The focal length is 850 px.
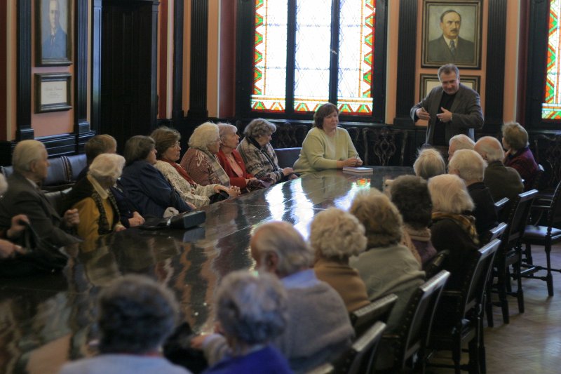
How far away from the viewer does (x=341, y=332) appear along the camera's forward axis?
2783 mm

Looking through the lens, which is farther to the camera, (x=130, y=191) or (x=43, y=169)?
(x=130, y=191)

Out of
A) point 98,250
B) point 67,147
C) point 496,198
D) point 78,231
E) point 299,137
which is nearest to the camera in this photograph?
point 98,250

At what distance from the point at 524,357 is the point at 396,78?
5911mm

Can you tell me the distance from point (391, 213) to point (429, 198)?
2.08 feet

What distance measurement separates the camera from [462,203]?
177 inches

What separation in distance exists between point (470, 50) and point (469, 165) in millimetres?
5234

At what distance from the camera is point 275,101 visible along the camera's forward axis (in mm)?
11375

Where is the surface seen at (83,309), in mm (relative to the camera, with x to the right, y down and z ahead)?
(-742, 460, 3219)

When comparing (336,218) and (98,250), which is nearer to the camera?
(336,218)

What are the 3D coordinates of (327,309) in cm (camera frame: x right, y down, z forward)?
(15, 40, 280)

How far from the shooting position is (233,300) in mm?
2211

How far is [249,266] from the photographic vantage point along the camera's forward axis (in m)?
4.02

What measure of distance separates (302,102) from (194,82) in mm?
1443

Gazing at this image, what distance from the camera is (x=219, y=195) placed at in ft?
22.7

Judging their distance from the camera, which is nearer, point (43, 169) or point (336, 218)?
point (336, 218)

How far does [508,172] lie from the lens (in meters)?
6.51

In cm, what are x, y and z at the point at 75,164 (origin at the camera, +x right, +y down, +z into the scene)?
(-174, -19, 723)

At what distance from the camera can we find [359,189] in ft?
22.5

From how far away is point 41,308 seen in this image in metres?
3.23

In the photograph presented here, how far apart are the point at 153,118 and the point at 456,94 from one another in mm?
3705

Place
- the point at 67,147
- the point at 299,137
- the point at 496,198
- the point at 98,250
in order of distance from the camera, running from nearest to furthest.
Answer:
1. the point at 98,250
2. the point at 496,198
3. the point at 67,147
4. the point at 299,137

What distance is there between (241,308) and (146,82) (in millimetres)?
8371
